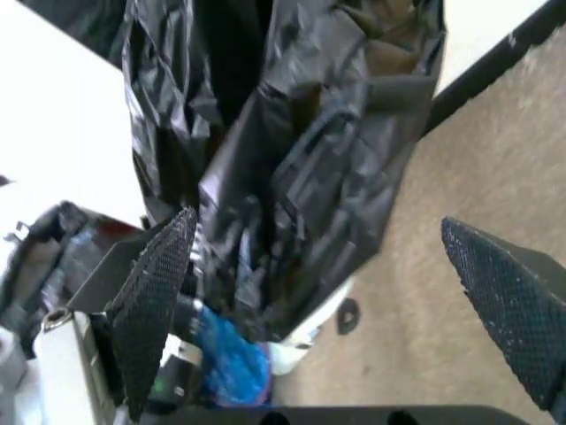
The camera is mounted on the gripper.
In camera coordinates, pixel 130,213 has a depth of 71 centimetres.
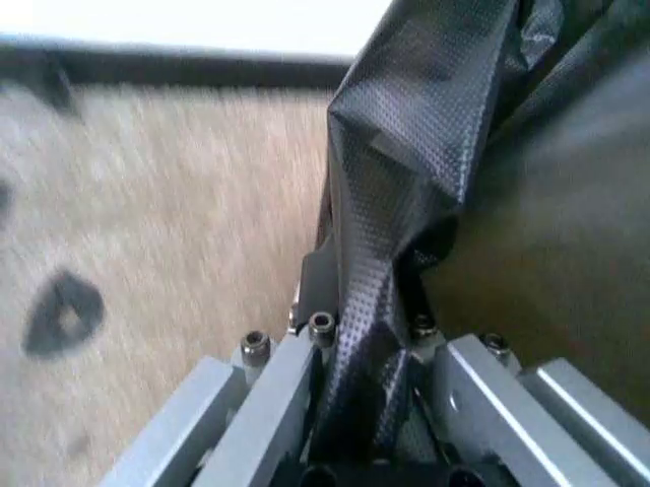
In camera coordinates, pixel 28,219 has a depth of 34 centimetres.
